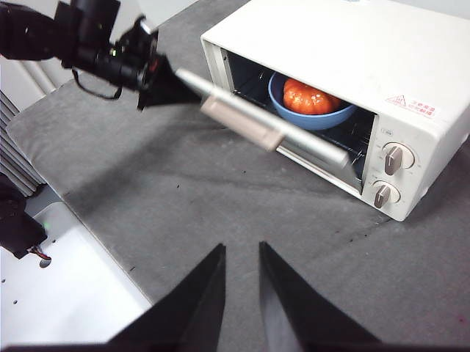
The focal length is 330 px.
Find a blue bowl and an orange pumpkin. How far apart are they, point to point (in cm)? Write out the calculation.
Blue bowl: at (324, 121), depth: about 43.6 cm
Orange pumpkin: at (305, 99), depth: about 44.1 cm
Gap across the image: about 3.8 cm
Depth gap = 44.1 - 43.6 = 0.5 cm
Straight-line distance = sqrt(gap across the image^2 + depth gap^2) = sqrt(3.8^2 + 0.5^2) = 3.8 cm
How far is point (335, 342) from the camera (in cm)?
6.5
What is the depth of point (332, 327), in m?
0.070
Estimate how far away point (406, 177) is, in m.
0.389
